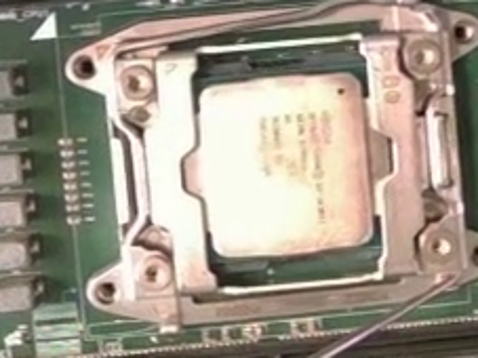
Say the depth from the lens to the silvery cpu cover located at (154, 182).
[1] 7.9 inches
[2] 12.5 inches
1

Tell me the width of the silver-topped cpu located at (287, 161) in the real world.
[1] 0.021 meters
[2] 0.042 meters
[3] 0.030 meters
2

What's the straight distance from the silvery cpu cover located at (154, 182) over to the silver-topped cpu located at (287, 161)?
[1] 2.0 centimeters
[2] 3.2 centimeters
2

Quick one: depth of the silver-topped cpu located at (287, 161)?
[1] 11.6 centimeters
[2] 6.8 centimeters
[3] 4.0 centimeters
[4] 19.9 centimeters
4

